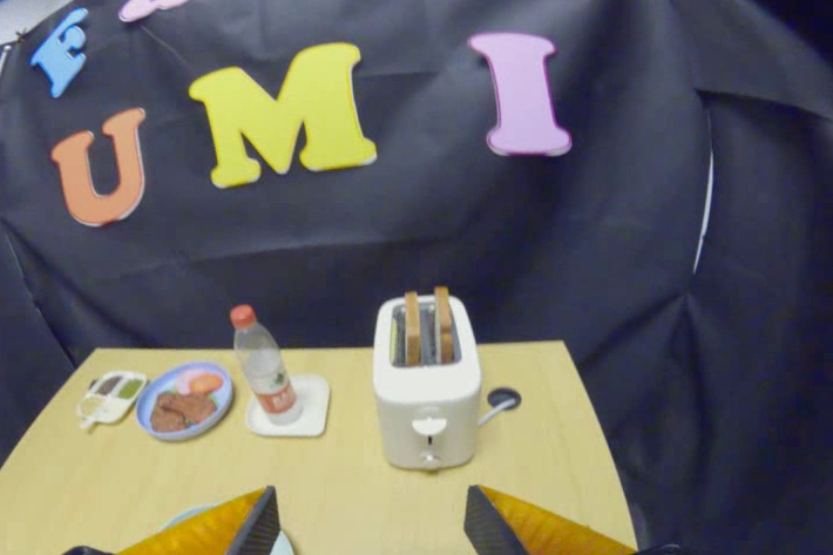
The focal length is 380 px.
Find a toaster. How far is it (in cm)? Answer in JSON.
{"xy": [428, 376], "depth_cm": 40.6}
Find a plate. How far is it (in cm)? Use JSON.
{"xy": [173, 381], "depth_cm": 66.5}
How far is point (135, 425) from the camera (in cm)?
59.5
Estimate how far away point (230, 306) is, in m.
0.82
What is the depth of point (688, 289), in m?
0.62
